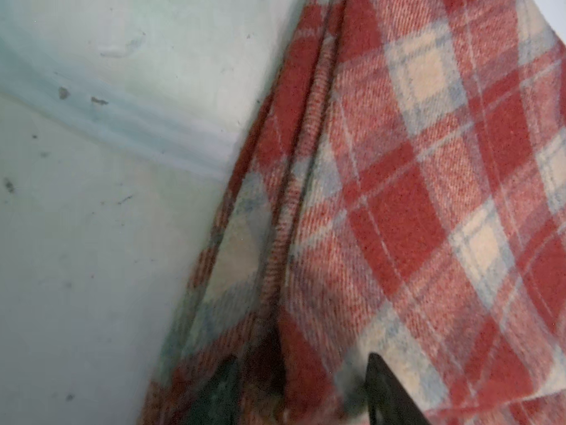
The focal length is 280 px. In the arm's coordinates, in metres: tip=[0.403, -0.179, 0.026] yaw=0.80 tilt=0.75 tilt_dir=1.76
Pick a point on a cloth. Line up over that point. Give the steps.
Cloth: at (450, 224)
Where the gripper would land: (279, 351)
Gap right in the image: about 0.078 m
Gap up in the image: about 0.045 m
Image right, in the arm's axes = (cos(yaw), sin(yaw)) = (cos(0.80), sin(0.80)) = (0.697, 0.717)
Image up, in the arm's axes = (-sin(yaw), cos(yaw)) = (-0.717, 0.697)
Move = gap right * image right + gap up * image up = 0.078 * (0.697, 0.717) + 0.045 * (-0.717, 0.697) = (0.022, 0.087) m
Goal = tip + move = (0.403, -0.179) + (0.022, 0.087) = (0.425, -0.092) m
Length of the move = sqrt(0.022^2 + 0.087^2) = 0.090 m
Lined up already (within 0.02 m)? 0.090 >= 0.02, so no
